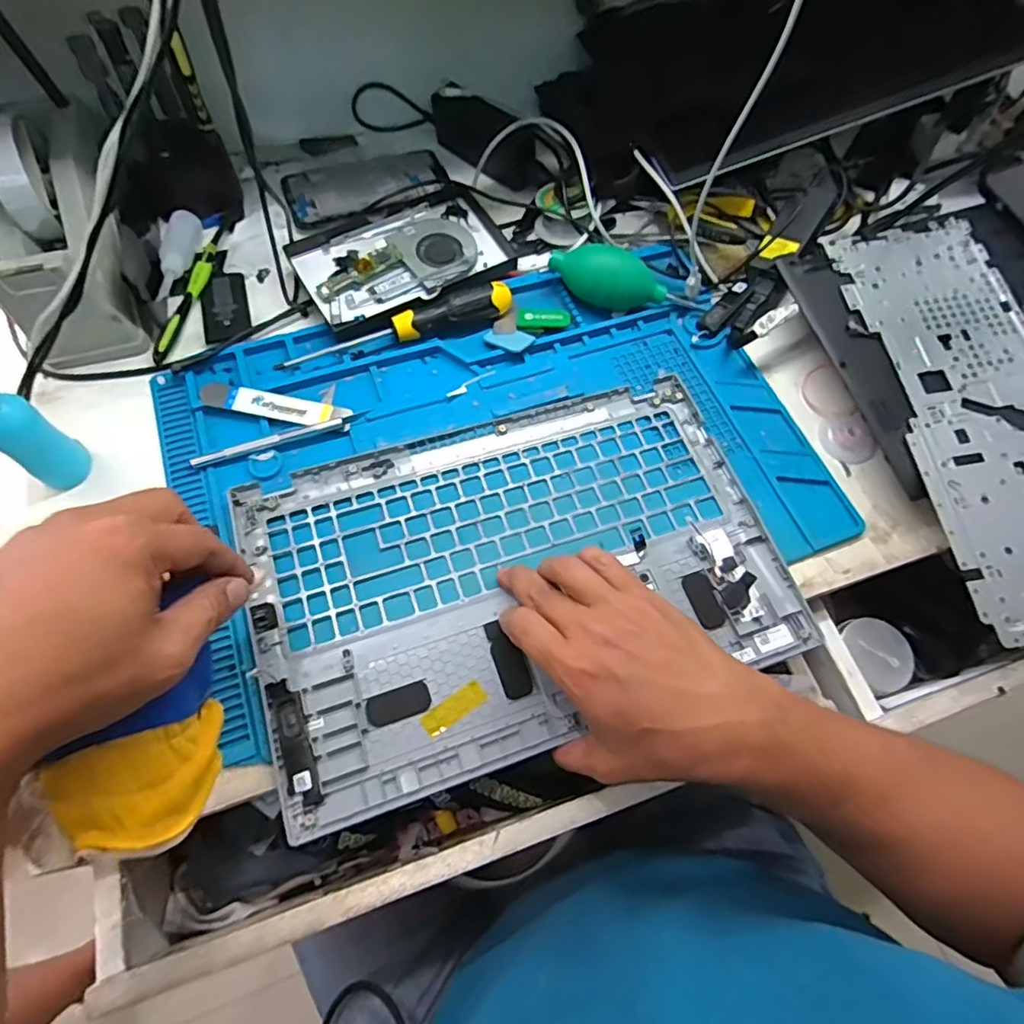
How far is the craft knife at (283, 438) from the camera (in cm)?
43.5
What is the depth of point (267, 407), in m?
0.45
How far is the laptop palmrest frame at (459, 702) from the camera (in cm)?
40.5
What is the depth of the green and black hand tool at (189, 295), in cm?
49.0
